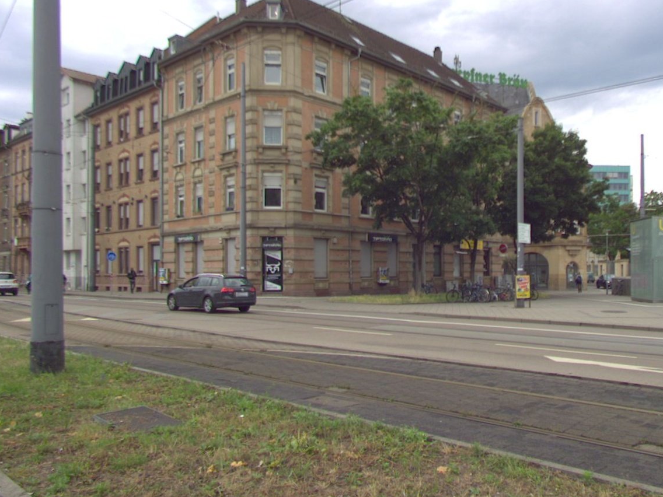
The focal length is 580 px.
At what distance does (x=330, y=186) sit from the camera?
3617 cm

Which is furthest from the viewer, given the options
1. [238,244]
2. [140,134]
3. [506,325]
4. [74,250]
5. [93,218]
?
[74,250]

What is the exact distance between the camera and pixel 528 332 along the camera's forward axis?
1502 centimetres

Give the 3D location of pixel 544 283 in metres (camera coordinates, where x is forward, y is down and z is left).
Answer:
(57.54, 3.47, -21.88)

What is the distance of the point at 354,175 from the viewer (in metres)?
31.0

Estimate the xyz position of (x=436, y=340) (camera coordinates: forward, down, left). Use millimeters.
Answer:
(13043, 2048, -2408)

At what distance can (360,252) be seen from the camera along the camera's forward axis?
38.1 metres

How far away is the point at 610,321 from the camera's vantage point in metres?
16.8

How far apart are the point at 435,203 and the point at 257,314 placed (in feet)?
37.6

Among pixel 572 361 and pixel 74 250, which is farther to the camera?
pixel 74 250

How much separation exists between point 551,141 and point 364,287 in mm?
15263

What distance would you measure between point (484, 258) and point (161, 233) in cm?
2561

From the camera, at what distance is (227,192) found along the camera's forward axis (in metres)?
36.4

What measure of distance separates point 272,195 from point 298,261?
5164 millimetres

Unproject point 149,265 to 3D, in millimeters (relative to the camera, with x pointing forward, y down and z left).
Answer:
(43587, 1167, 12804)

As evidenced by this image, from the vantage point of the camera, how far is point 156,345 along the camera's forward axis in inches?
515

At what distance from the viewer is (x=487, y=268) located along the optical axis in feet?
159

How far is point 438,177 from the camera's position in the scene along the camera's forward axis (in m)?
28.3

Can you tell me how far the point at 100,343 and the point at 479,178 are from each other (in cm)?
2447

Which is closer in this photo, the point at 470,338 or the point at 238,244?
the point at 470,338

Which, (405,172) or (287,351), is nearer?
(287,351)

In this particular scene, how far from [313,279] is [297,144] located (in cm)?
778

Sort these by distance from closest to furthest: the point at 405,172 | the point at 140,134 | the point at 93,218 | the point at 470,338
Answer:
the point at 470,338
the point at 405,172
the point at 140,134
the point at 93,218
